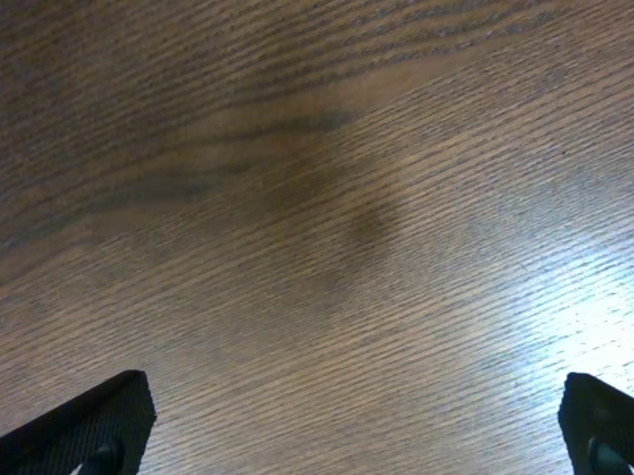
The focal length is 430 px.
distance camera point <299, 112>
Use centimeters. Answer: 14.3 centimeters
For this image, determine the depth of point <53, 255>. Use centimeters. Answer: 16.3 centimeters
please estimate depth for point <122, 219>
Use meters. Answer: 0.157 meters
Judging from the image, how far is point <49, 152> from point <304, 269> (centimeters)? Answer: 9.8 centimeters
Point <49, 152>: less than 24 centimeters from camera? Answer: yes
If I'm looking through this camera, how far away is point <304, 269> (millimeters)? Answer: 153 millimeters
